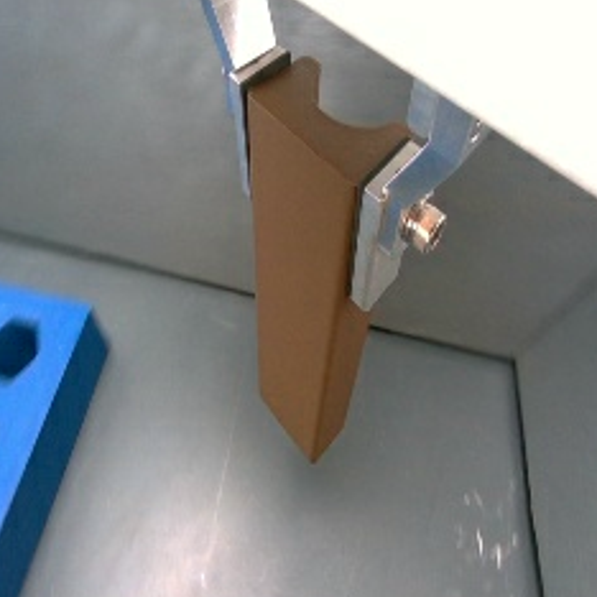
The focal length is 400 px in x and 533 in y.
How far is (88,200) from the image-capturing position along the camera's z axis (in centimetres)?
39.3

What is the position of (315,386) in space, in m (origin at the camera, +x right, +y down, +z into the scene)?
(0.007, 0.029, 0.177)

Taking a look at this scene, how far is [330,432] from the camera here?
217 mm

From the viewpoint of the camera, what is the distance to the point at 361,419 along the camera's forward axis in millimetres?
350

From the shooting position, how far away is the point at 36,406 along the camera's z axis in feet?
0.935

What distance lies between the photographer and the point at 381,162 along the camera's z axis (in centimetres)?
11.3

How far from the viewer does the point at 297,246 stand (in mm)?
140

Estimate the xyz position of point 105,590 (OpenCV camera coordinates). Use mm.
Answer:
(-138, 158, 281)

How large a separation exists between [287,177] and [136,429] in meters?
0.269

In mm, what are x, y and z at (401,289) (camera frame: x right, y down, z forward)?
(97, -6, 376)

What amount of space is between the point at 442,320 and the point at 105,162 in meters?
0.344

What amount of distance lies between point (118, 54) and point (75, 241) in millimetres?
144

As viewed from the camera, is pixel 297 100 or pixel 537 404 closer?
pixel 297 100

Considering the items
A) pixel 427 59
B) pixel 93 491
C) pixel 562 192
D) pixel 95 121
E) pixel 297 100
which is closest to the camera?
pixel 427 59

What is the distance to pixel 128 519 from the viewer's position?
0.302m

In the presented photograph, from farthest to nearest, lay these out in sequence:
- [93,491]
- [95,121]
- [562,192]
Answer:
[95,121], [562,192], [93,491]

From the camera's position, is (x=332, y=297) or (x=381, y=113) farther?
(x=381, y=113)

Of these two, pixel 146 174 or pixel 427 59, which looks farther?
pixel 146 174

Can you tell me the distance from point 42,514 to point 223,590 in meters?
0.142

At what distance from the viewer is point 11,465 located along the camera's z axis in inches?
10.49

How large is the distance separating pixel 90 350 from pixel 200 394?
0.095 meters

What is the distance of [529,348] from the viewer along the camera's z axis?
370 millimetres

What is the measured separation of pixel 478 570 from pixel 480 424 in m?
0.092
